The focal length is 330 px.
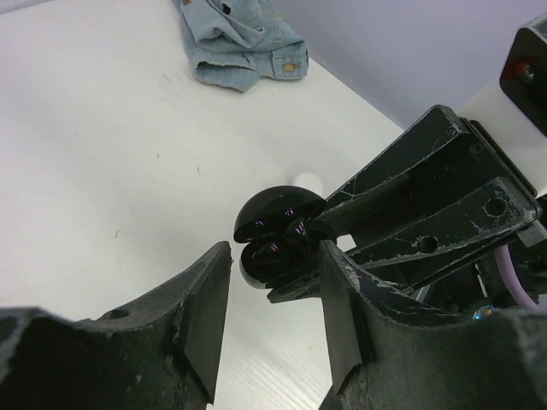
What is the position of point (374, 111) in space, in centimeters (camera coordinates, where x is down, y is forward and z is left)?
(-18.1, 64.8, -18.7)

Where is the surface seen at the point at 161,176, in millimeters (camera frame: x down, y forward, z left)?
(-38, 447, 157)

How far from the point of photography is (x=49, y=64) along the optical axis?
18.87 inches

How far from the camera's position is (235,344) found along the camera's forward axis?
0.374m

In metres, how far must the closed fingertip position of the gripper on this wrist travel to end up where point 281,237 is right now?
0.009

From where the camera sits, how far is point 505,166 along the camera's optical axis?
15.0 cm

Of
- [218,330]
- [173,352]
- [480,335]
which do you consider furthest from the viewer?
[218,330]

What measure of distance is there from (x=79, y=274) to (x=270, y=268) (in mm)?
300

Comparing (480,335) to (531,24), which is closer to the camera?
(480,335)

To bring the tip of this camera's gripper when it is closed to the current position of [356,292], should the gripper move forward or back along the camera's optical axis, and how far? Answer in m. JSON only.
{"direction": "back", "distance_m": 0.061}

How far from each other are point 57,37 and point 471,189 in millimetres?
609

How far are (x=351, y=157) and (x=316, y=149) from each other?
0.064 m

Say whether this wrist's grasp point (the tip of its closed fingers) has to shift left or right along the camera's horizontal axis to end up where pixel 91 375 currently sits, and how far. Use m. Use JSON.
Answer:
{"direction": "left", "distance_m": 0.023}

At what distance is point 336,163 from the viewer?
1.811 feet

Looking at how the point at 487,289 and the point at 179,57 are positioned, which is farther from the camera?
the point at 179,57

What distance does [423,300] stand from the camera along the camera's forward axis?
1.522 ft

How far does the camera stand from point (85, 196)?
15.91 inches

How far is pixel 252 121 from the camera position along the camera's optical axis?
1.778 feet

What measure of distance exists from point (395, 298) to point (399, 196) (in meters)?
0.117

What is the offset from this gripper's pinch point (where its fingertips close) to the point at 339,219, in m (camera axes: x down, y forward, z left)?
(-0.011, 0.032, -0.035)

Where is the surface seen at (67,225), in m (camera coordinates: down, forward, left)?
(0.024, 0.382, 0.244)

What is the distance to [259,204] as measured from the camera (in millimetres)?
153

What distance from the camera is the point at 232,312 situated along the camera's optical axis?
39.0cm

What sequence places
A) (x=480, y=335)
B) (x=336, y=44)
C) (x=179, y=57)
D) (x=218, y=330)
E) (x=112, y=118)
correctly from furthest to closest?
(x=336, y=44), (x=179, y=57), (x=112, y=118), (x=218, y=330), (x=480, y=335)

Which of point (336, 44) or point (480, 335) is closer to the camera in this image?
point (480, 335)

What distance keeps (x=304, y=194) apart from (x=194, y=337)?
0.091 meters

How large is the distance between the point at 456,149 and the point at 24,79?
549 mm
